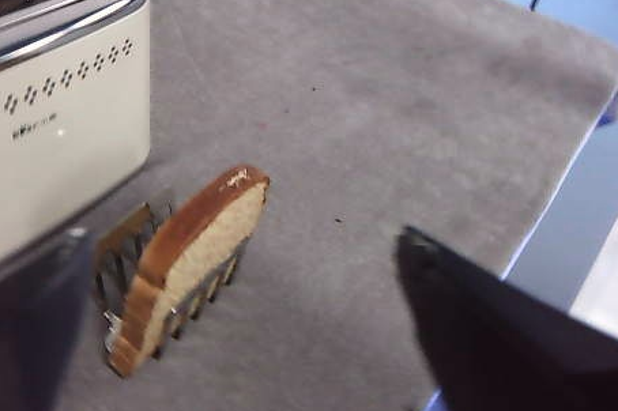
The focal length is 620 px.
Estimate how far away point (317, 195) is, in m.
0.544
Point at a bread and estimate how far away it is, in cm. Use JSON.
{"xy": [202, 236], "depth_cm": 33.2}
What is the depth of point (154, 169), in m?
0.548
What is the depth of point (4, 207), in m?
0.414
